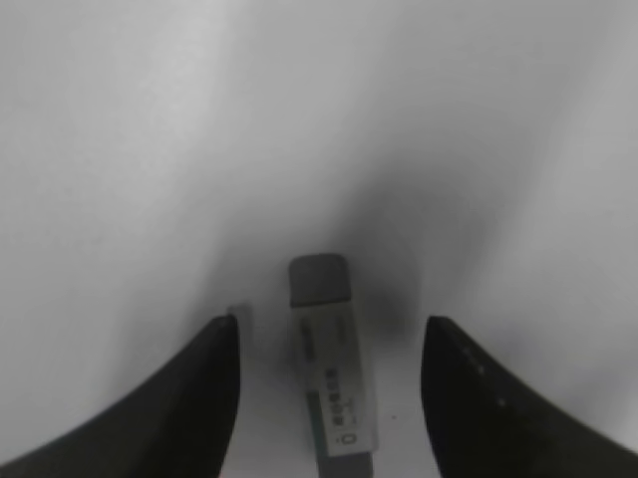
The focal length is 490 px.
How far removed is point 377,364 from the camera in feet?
0.399

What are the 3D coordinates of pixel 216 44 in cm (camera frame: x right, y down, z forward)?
(-2.0, -3.5, 9.5)

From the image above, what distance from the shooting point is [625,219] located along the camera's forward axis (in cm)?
11.2

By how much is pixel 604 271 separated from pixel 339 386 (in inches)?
2.67

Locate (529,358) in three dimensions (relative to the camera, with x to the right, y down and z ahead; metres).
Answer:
(0.052, 0.034, 0.123)

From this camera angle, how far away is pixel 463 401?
0.091 m

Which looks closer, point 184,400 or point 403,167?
point 184,400

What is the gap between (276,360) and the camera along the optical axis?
11.9cm

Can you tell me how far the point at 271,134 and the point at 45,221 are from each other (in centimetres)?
5.1

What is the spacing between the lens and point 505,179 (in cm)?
10.7

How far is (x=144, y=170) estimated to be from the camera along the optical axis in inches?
4.01

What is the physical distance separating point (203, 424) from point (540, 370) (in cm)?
8.3

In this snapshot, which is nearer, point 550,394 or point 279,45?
point 279,45

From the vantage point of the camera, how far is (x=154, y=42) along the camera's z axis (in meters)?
0.095

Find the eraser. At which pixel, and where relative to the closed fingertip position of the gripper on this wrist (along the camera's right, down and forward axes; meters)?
[331,379], offset (0.000, 0.000, -0.010)

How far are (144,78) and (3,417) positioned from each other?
0.291 ft

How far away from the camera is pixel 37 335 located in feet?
0.367
